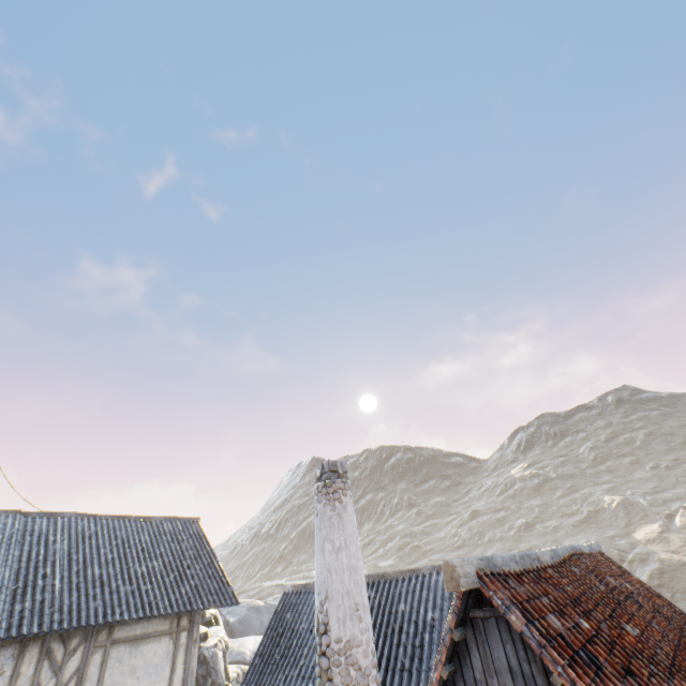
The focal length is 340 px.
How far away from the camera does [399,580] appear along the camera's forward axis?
8.20 m

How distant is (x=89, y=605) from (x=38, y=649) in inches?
42.8

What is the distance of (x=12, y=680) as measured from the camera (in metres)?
7.52

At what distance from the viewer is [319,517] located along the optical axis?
6.56m

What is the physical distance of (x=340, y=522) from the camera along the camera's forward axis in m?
6.40

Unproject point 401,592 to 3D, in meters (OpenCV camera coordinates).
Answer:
(1.34, 5.71, 7.86)

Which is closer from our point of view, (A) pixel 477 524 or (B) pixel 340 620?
(B) pixel 340 620

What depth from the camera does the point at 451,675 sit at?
172 inches

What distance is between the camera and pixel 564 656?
3.79 meters

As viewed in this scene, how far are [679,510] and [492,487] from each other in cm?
3650

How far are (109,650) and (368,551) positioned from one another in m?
69.2

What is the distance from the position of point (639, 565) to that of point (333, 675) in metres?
45.5

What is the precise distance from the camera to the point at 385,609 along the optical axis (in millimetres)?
7762

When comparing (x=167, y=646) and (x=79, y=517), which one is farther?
(x=79, y=517)

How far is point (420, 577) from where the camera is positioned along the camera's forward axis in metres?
7.81

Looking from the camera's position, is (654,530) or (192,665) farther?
(654,530)

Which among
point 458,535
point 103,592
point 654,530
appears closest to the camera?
point 103,592

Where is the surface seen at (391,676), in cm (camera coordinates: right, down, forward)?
(91, 626, 643)

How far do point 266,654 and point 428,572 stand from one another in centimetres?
500

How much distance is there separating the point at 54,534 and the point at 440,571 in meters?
11.5

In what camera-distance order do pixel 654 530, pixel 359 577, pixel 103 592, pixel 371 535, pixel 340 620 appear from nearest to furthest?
1. pixel 340 620
2. pixel 359 577
3. pixel 103 592
4. pixel 654 530
5. pixel 371 535

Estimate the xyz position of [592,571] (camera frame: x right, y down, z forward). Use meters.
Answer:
(5.16, 4.74, 7.11)

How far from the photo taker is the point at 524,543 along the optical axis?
4841cm
